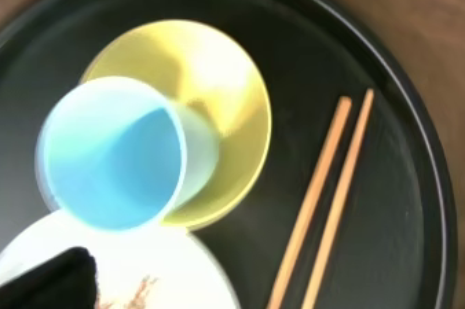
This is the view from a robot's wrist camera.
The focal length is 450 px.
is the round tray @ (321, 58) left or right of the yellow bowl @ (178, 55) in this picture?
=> right
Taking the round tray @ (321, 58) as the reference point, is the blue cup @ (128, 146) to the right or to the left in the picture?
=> left
